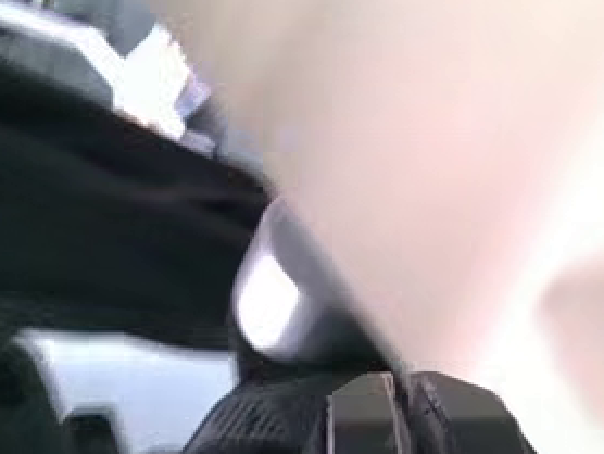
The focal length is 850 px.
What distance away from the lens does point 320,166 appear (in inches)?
7.24

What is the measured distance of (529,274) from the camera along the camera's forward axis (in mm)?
134

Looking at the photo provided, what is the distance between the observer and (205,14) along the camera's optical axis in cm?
23.2

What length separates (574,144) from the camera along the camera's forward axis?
0.432ft

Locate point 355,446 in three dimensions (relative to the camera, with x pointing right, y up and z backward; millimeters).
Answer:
(5, -20, -75)

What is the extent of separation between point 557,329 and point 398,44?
0.226ft

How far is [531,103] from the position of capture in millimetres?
140

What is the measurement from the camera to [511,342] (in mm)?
135

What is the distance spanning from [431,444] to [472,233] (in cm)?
7.3

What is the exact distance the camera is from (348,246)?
0.17m

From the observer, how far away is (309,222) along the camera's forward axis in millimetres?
184

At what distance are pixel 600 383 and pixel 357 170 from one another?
71 mm

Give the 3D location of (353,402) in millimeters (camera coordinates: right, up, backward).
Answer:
(5, -17, -83)

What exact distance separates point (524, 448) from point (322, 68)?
0.13 meters

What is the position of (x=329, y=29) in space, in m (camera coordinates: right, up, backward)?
(0.006, 0.042, -0.189)

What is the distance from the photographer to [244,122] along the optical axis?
0.21m
